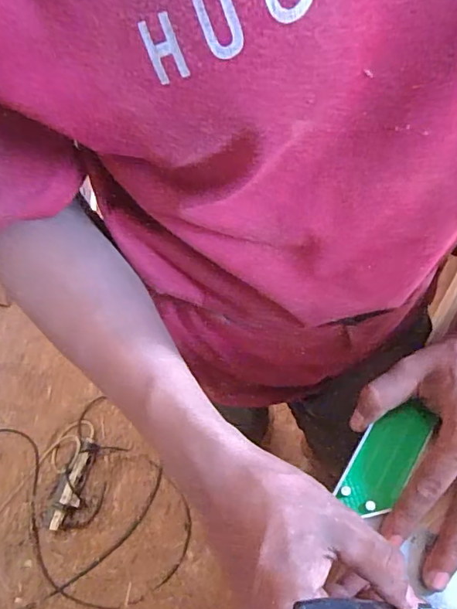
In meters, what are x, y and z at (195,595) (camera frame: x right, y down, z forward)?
(-0.083, 0.721, 1.088)

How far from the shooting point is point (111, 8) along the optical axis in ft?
0.580

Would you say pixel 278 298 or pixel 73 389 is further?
pixel 73 389

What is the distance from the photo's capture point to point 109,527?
118.6 cm

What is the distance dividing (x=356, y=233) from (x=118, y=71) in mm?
134

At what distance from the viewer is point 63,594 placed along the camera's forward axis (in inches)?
43.45

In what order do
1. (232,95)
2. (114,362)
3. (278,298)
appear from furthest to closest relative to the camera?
(278,298)
(114,362)
(232,95)

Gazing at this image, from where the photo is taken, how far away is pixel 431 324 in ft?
1.779

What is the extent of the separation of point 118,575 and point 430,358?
112.0 cm

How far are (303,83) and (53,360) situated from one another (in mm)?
1365

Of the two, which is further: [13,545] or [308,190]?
[13,545]

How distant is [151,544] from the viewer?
3.804ft

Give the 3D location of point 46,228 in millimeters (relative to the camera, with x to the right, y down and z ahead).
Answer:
(-112, -43, 314)

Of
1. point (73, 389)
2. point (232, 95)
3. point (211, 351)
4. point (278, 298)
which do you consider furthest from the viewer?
point (73, 389)

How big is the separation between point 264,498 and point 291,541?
0.080 ft

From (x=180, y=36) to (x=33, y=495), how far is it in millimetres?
1317

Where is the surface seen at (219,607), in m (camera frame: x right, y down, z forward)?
(-0.023, 0.732, 1.057)

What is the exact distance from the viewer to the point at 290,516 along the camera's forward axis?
21.8 cm

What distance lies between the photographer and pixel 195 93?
0.618 ft

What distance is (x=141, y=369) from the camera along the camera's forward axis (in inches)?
10.70

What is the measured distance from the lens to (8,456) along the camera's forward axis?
1.294 m

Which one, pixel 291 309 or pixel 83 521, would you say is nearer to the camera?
pixel 291 309

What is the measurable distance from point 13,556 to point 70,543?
14.5 centimetres
